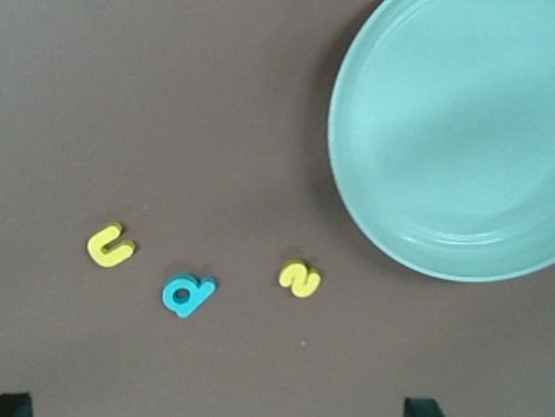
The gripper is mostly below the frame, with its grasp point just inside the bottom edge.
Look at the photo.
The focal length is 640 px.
Check whether the blue plate at (498, 99) sits less than 100 mm away from the jaw tips.
No
